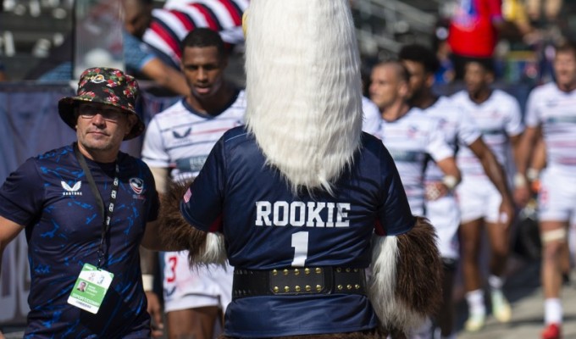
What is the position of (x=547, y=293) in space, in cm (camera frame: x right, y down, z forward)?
(215, 103, 1984)

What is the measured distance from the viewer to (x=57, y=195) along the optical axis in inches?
386

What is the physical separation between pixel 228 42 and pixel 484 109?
5.40 m

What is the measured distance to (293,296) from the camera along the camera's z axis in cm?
900

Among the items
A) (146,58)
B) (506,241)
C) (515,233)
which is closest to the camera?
(146,58)

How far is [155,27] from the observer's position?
19.3m

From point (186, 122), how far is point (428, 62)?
6.32 metres

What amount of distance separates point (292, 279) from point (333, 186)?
0.38m

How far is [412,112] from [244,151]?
8.48 m

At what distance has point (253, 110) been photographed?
9227mm

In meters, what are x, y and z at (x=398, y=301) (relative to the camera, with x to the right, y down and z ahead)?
(0.45, 0.53, 9.66)

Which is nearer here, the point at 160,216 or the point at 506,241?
the point at 160,216

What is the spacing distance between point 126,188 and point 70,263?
530mm

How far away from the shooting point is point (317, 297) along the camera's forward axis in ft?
29.6

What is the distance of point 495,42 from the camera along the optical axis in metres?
28.8

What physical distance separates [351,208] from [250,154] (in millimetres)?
441

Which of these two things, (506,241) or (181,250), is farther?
(506,241)

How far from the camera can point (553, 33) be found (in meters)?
35.5

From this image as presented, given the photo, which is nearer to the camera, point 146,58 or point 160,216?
point 160,216

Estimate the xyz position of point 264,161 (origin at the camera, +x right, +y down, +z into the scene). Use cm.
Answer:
(-9, -3, 905)

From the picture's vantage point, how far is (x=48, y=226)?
385 inches

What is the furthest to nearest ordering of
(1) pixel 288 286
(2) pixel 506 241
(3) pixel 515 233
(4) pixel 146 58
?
(3) pixel 515 233
(2) pixel 506 241
(4) pixel 146 58
(1) pixel 288 286

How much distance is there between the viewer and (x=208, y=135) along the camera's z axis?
44.7 feet
